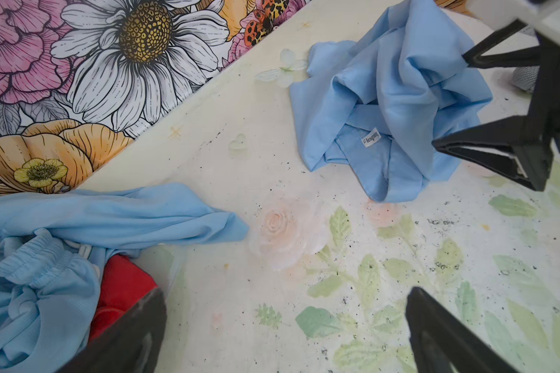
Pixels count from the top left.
gripper move toward the paler sky-blue cloth at <396, 83> - 0.13 m to the right, 0.04 m up and 0.23 m forward.
sideways alignment to the white label at <372, 137> - 0.13 m to the right.
the white label at <372, 137> along-axis offset from the gripper tips - 0.29 m.
